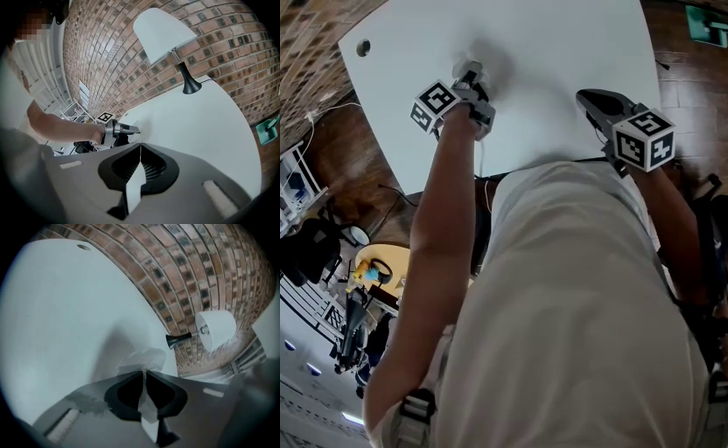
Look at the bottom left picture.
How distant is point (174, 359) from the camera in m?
0.356

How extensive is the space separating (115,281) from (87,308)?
140mm

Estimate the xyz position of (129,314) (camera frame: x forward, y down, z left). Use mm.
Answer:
(144, -55, 28)

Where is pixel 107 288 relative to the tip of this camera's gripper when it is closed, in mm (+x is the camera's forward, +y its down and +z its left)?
(0, -157, 80)

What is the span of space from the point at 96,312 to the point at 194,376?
3.367 meters

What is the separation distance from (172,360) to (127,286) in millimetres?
383

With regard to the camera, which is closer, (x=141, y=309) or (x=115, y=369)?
(x=115, y=369)

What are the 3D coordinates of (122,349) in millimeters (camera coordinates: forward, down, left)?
(98, 16, 30)

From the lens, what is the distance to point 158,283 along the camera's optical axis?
0.776 feet

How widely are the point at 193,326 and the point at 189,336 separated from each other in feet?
0.471

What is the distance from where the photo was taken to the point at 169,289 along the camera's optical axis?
0.250 metres

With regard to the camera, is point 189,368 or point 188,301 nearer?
point 188,301

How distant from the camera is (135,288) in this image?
0.249 meters

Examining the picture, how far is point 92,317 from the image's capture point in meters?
0.073

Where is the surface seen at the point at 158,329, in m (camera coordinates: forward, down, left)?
(0.285, -0.040, -0.071)

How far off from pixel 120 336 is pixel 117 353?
30 millimetres

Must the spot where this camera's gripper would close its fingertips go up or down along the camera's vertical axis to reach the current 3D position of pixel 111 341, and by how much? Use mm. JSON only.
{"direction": "up", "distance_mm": 49}

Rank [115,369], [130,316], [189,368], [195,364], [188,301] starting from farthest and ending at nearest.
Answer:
[189,368]
[195,364]
[188,301]
[130,316]
[115,369]

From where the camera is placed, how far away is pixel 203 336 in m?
0.285

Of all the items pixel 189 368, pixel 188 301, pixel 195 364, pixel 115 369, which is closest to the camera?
pixel 115 369

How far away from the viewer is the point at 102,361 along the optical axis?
2.65 inches

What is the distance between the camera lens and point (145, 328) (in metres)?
0.184

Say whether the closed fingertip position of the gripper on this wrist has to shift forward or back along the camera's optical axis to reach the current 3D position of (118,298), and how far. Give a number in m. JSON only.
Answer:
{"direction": "forward", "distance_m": 0.020}

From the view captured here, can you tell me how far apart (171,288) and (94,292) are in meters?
0.307

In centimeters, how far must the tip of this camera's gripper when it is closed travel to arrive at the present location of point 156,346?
10.3

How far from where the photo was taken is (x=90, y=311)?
0.236 ft

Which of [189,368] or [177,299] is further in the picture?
[189,368]
